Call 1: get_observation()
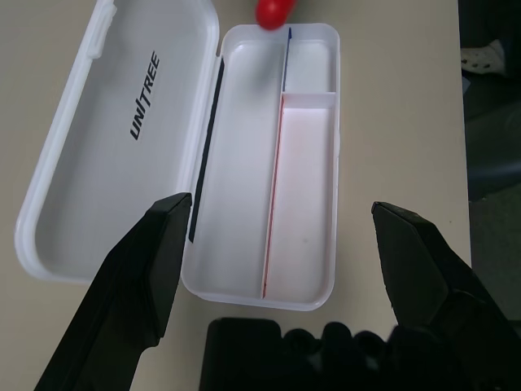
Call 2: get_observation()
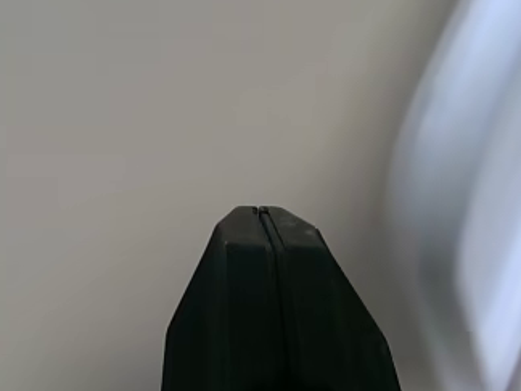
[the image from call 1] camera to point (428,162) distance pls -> 8 inches
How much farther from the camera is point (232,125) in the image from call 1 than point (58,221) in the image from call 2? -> 2 inches
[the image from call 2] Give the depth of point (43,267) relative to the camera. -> 7 inches
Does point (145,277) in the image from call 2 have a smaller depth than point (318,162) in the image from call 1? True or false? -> true
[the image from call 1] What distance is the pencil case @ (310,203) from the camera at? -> 8 inches
